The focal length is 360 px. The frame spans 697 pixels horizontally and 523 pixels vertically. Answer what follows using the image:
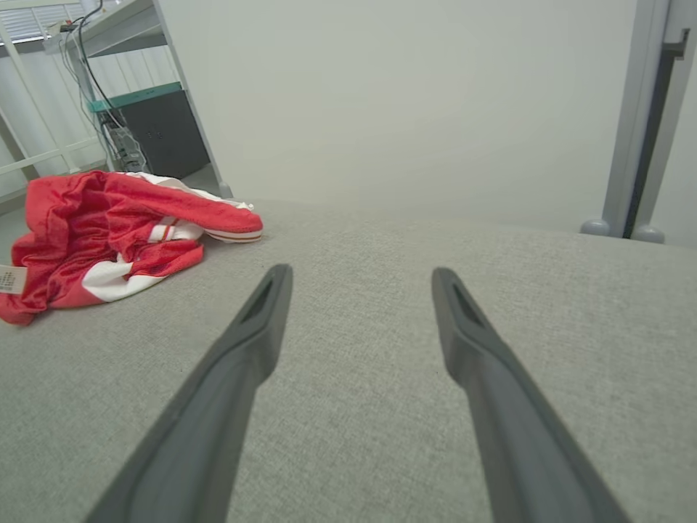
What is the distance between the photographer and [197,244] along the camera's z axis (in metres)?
0.38

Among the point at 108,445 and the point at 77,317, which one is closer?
the point at 108,445

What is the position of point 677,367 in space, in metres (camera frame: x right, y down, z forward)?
(0.164, 0.054, 0.163)

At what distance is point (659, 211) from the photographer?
18.35 inches

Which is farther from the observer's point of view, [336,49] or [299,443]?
[336,49]

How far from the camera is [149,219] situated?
35.8 centimetres

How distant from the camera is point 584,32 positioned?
1.369 ft

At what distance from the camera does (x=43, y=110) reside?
2224 mm

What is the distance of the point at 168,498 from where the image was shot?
0.05 meters

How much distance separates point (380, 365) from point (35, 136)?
2.98 meters

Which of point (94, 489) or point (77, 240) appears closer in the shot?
point (94, 489)

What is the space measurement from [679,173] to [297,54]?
66.3 cm

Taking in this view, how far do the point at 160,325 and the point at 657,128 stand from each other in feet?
2.02

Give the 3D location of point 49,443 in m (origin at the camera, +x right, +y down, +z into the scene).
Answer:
(-0.176, 0.107, 0.209)

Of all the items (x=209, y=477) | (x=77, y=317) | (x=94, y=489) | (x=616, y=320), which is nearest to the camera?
(x=209, y=477)

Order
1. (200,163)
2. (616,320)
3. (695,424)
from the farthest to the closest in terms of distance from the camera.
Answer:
(200,163)
(616,320)
(695,424)

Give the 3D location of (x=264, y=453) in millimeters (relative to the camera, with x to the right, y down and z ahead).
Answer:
(-40, 93, 172)

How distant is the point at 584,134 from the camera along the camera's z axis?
1.555 feet

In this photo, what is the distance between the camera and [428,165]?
643mm

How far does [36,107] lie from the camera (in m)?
2.18

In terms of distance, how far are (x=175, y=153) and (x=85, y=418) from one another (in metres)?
2.09

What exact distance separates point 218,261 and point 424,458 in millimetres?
273

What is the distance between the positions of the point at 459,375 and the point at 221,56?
36.81 inches
